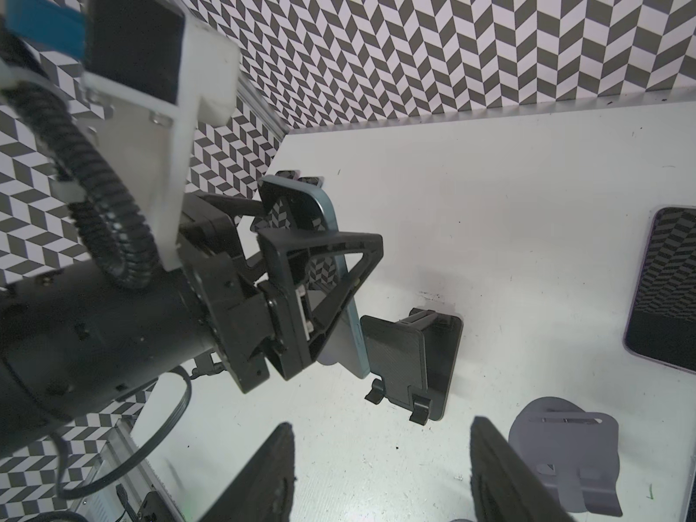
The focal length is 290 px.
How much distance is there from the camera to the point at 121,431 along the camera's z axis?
0.614 metres

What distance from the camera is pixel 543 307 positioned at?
30.2cm

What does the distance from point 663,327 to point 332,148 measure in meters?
0.568

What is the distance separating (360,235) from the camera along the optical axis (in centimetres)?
16.1

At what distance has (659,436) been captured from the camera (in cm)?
21.7

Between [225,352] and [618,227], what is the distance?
1.279 feet

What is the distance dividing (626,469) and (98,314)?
37.2 cm

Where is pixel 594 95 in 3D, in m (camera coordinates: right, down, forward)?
(0.326, -0.206, 0.369)

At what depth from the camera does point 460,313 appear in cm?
34.7

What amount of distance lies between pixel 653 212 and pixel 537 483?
371 millimetres

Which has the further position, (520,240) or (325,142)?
(325,142)

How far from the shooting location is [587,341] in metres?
0.269

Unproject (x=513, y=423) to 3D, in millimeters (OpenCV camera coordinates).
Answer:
(167, 153, 274)

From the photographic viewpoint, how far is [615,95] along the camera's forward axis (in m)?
0.357

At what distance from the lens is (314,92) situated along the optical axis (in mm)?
616

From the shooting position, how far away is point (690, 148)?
0.949ft

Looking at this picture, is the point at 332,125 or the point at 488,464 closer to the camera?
the point at 488,464

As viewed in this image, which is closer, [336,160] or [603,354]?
[603,354]

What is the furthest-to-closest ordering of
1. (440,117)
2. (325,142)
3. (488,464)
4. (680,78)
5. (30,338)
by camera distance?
1. (325,142)
2. (440,117)
3. (680,78)
4. (30,338)
5. (488,464)

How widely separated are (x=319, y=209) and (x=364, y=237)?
0.030m

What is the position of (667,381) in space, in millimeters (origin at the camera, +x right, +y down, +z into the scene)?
(279, 98, 227)

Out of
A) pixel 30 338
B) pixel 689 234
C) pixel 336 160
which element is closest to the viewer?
pixel 30 338
